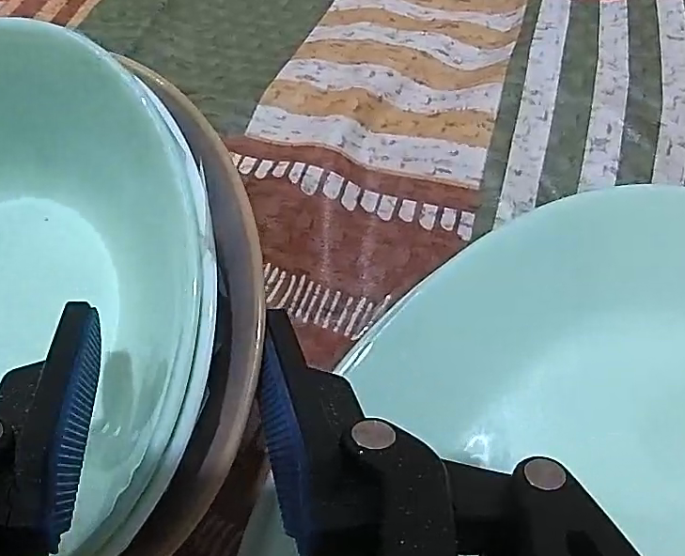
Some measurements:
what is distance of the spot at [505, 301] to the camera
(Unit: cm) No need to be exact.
Approximately 14 cm
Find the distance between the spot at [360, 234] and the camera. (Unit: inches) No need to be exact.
Approximately 7 in
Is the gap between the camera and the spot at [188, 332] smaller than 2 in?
Nope
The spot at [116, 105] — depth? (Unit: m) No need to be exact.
Approximately 0.12 m
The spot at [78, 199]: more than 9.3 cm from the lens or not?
Yep
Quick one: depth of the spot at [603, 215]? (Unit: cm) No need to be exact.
Approximately 14 cm
